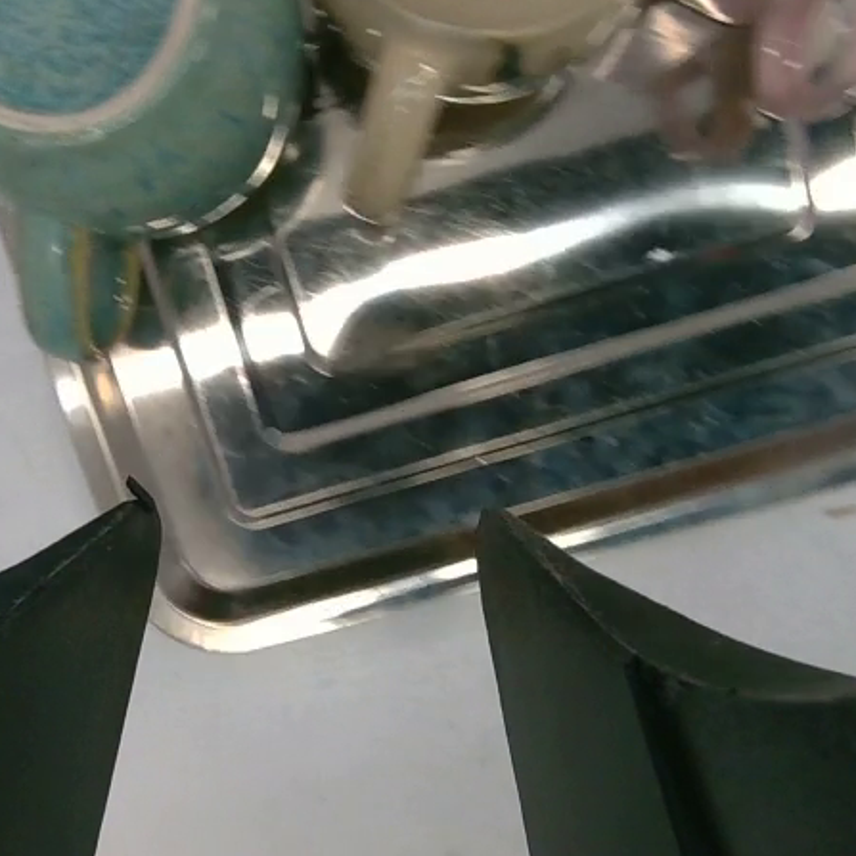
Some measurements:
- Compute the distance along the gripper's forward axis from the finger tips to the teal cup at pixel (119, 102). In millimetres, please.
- 84 mm
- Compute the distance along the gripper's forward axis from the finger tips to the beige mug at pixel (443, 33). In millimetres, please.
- 110 mm
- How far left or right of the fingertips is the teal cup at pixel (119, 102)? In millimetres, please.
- left: 46 mm
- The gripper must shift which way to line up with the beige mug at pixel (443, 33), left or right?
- right
